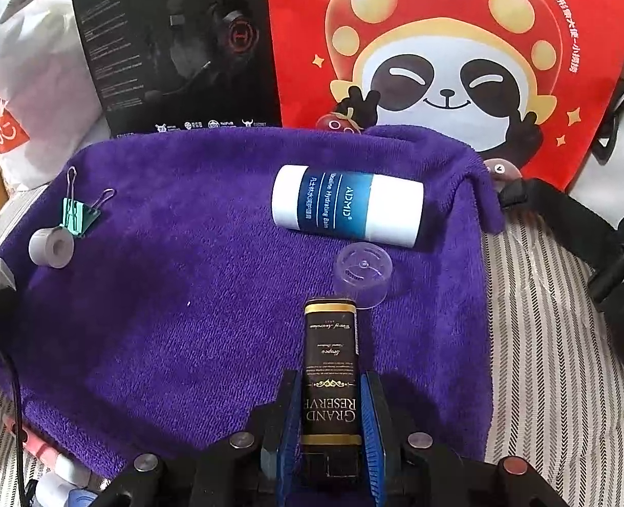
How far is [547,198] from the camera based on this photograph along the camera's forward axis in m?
0.17

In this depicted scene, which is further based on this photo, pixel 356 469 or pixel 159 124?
pixel 159 124

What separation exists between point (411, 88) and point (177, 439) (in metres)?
0.22

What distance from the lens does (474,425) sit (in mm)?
78

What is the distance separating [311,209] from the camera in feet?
0.51

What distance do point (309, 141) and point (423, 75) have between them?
0.08m

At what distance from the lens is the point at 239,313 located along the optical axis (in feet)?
0.48

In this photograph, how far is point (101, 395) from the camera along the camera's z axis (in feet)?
0.39

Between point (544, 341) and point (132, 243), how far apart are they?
255mm

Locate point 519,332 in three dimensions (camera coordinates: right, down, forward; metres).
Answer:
(0.108, 0.038, 0.134)

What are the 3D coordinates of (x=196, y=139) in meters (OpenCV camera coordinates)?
(-0.085, -0.086, 0.211)

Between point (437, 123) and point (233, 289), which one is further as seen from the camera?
point (437, 123)

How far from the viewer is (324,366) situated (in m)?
0.12

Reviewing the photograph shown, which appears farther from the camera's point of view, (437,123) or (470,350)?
(437,123)

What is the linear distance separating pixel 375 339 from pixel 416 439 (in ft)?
0.21

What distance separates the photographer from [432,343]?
0.410 feet

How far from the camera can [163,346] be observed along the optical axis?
5.39 inches
